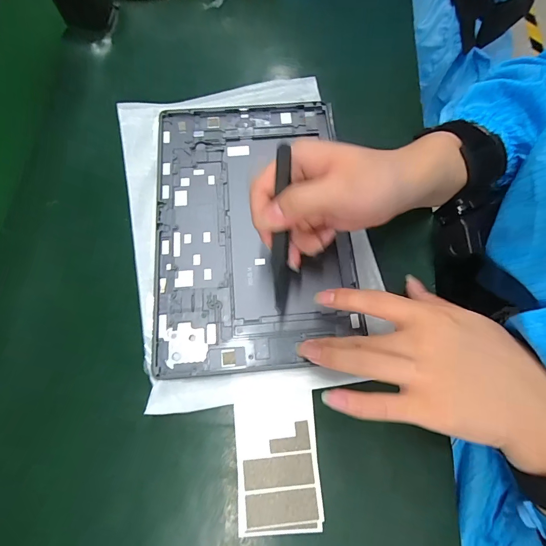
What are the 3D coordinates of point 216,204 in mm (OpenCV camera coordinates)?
(-52, -63, 318)

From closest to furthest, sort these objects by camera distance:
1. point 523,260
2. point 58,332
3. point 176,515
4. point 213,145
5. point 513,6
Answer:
point 523,260 → point 176,515 → point 58,332 → point 213,145 → point 513,6

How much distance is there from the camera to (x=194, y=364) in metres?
0.269

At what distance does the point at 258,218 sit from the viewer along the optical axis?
24.1cm

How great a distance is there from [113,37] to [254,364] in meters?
0.402

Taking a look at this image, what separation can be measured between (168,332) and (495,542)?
34.4cm

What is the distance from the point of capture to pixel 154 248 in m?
0.300

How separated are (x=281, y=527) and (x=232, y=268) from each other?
191 mm

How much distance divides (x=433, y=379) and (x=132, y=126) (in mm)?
335

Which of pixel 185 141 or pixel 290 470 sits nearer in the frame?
pixel 290 470

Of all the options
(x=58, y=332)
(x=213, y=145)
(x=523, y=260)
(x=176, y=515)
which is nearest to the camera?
(x=523, y=260)

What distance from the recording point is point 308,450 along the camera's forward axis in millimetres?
253

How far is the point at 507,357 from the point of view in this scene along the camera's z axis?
0.205m

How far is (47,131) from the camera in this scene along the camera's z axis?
345mm

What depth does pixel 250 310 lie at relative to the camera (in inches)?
11.22

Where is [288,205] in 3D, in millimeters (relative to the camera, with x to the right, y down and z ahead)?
(10, -43, 222)

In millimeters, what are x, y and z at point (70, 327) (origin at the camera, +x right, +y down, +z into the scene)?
(-166, 45, 285)

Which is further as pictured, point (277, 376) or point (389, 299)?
point (277, 376)

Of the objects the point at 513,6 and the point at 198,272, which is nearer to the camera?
the point at 198,272

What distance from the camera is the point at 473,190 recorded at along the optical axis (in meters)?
0.272

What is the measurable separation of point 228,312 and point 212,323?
0.051ft

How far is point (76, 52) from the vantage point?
1.285ft
